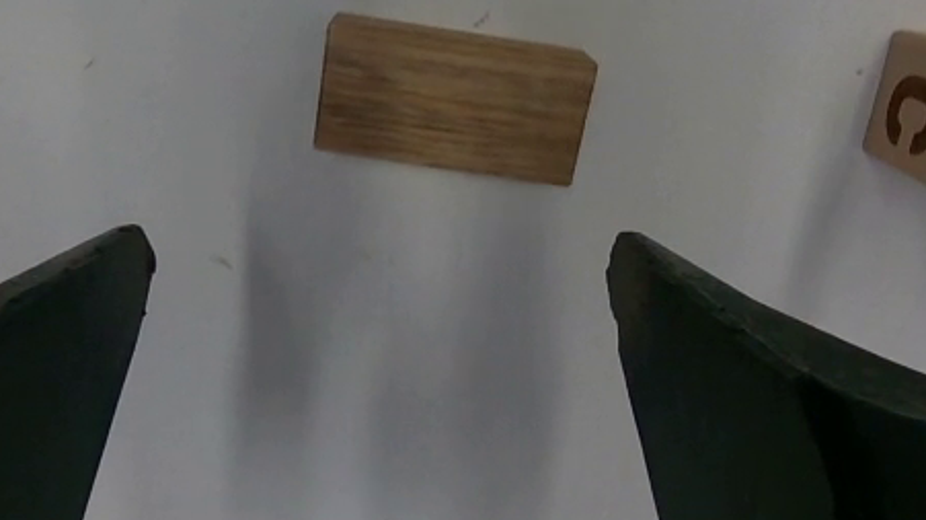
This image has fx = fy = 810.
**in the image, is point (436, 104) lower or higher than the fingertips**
Higher.

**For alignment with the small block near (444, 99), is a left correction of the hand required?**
nope

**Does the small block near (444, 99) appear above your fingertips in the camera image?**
Yep.

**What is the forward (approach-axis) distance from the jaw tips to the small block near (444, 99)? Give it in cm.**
4.1 cm.

